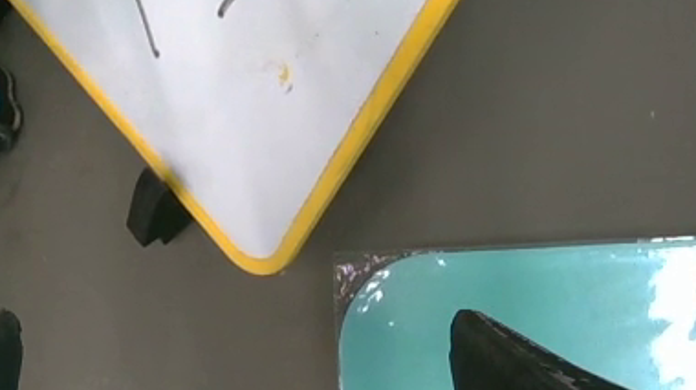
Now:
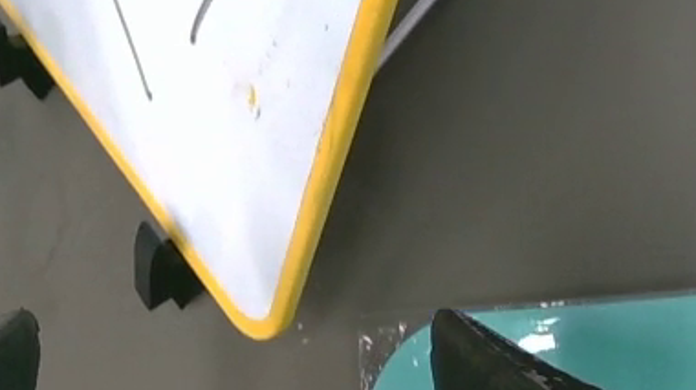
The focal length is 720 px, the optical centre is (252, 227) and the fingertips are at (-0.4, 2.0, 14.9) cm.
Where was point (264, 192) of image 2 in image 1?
[284, 155]
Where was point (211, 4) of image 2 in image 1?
out of view
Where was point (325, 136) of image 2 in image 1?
[360, 119]
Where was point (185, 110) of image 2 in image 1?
[201, 73]
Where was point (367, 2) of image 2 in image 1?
[422, 21]
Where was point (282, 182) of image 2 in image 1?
[307, 149]
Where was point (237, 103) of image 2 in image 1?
[266, 76]
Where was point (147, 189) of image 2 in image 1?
[138, 134]
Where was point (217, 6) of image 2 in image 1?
out of view
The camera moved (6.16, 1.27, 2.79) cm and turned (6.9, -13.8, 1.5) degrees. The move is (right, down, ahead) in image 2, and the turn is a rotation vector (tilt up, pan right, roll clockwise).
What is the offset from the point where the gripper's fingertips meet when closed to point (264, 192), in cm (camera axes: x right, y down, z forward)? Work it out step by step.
In image 1: (284, 155)
Lens distortion: small
With the camera's turn undone = (284, 155) rotated by (-6.9, 13.8, -1.5) degrees = (462, 238)
Parallax in x = 462 - 264 = 198 px
Pixels from centre = 462 - 252 = 210 px
Depth = (focal length * move right - pixels from centre * move ahead) / parallax = (720 * 6.16 - 210 * 2.79) / 198 = (4435.2 - 585.9) / 198 = 3849.3 / 198 = 19.4 cm
Right of the camera = (x - centre x) * depth / focal length = (264 - 252) * 19.4 / 720 = 0.3 cm
Down from the camera = (y - centre y) * depth / focal length = (192 - 227) * 19.4 / 720 = -0.9 cm
Offset = (right, down, depth) - fingertips = (0.3, -0.9, 19.4) - (-0.4, 2.0, 14.9) = (0.7, -2.9, 4.5) cm
Between the fingers? no
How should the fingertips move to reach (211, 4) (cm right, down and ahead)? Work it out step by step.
In image 1: out of view, so can't triangulate
Depth ≈ 19.3 cm
Right of the camera = (x - centre x) * depth / focal length = (211 - 252) * 19.3 / 720 = -1.1 cm
Down from the camera = (y - centre y) * depth / focal length = (4 - 227) * 19.3 / 720 = -6.0 cm
Offset = (right, down, depth) - fingertips = (-1.1, -6.0, 19.3) - (-0.4, 2.0, 14.9) = (-0.7, -8.0, 4.4) cm
Between the fingers? no
